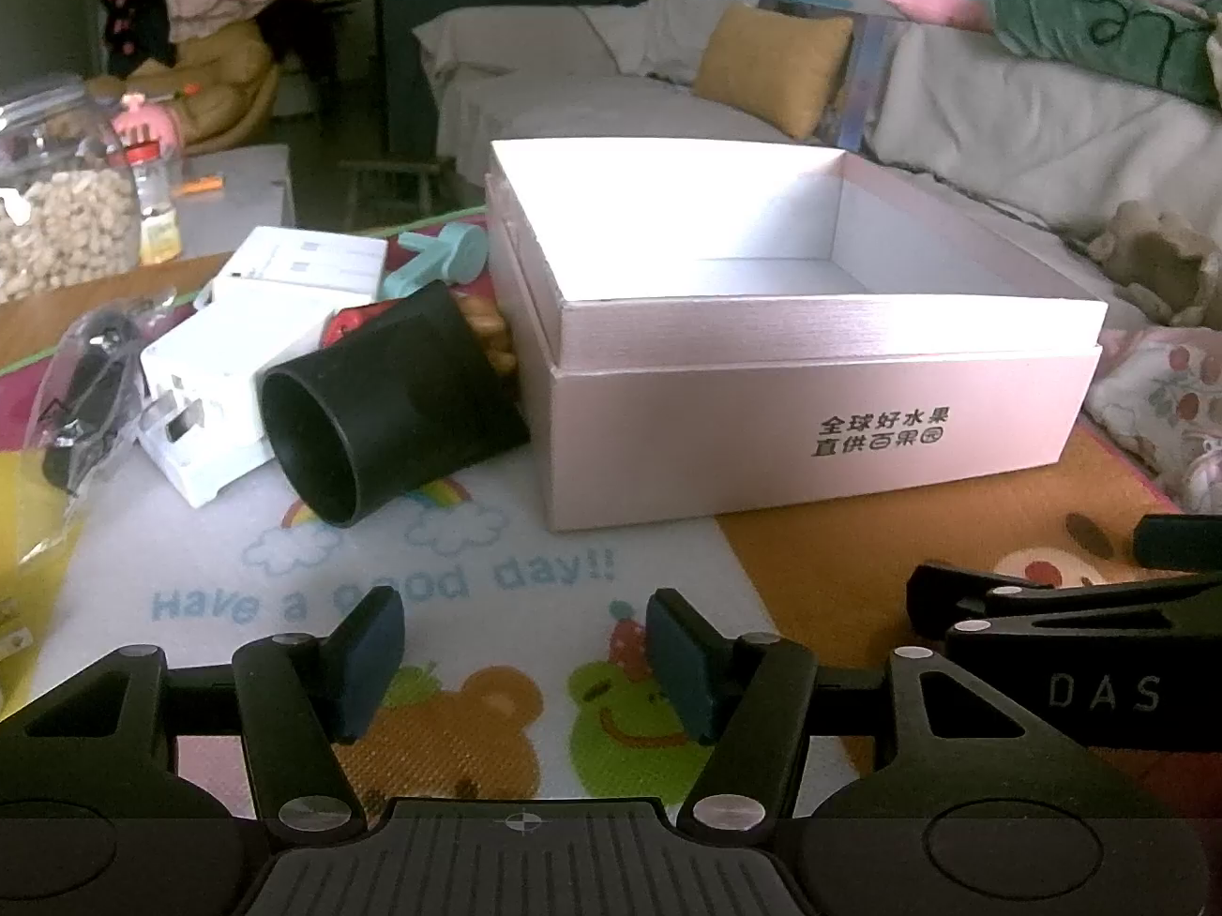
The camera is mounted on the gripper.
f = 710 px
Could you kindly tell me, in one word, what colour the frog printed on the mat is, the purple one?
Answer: Green
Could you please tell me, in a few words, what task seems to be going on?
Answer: Possibly tidying tabletop items into a box
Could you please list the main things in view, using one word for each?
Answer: Box, tube, charger, jar, bottle, cushion, sofa, stool, mat, gripper
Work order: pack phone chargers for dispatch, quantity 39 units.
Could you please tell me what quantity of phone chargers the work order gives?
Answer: The work order gives a quantity of 39 units.
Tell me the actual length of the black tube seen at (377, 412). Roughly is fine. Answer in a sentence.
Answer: The overall length of the black tube seen at (377, 412) works out to 71 mm.
